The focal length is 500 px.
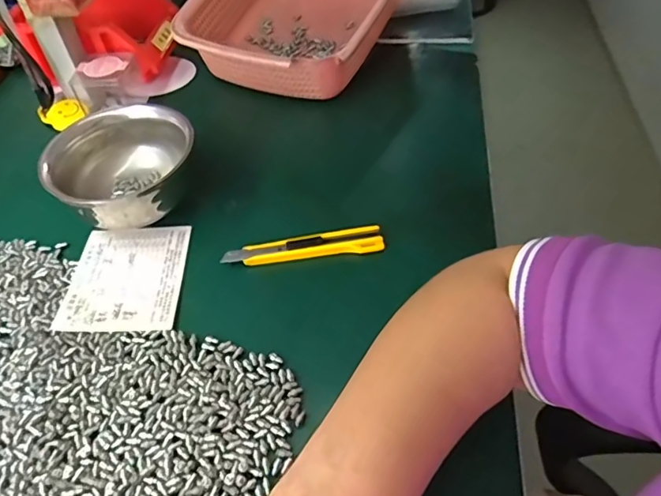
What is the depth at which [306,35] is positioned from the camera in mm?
614

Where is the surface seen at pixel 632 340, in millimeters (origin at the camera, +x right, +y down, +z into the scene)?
(134, 41, 232)

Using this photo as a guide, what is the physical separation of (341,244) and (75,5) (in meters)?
0.326

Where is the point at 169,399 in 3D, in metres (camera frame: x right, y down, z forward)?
(-0.108, 0.101, 0.330)

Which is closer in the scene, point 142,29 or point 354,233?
point 354,233

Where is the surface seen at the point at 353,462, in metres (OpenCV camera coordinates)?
(0.009, 0.089, 0.209)

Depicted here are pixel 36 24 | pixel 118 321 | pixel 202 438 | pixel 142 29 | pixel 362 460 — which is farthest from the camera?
pixel 142 29

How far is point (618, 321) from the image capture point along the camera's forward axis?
0.783 ft

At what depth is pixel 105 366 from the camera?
34.5 cm

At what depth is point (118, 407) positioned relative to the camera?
1.074 feet

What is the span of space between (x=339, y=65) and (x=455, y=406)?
0.352 m

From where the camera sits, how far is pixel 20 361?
34.5 centimetres

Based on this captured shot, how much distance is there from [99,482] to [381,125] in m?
0.492

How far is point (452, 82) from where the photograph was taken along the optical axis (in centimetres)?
58.1

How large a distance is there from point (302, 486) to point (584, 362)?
147mm

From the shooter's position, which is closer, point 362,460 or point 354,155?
point 362,460

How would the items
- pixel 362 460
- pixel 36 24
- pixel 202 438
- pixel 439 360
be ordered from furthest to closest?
pixel 36 24 → pixel 202 438 → pixel 439 360 → pixel 362 460

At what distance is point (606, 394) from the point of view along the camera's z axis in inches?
9.83

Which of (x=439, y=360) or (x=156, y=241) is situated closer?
(x=439, y=360)

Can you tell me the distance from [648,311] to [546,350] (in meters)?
0.051

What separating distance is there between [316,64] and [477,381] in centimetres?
35.2

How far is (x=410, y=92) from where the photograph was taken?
610 mm

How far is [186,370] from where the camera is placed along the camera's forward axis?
0.344m
